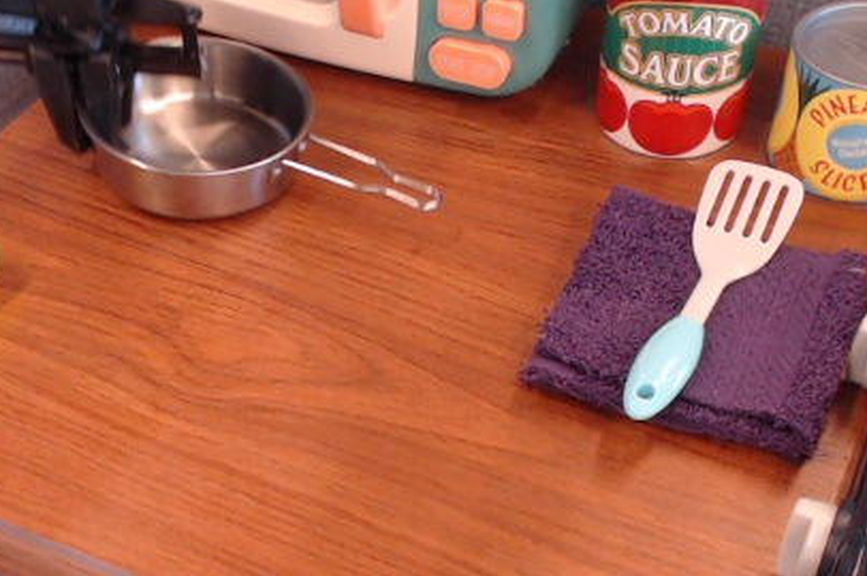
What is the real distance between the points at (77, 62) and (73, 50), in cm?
0.6
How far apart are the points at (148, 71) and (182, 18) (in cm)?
3.2
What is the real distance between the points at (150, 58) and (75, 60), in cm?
3.2
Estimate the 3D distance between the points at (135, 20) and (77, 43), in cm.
3.3
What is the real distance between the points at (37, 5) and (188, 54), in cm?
6.2
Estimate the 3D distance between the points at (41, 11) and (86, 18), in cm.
1.9
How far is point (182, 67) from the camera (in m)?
0.537
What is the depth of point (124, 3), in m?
0.527
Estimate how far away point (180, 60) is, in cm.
53.5
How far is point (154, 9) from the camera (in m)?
0.524
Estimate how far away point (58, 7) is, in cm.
51.7
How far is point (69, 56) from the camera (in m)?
0.540
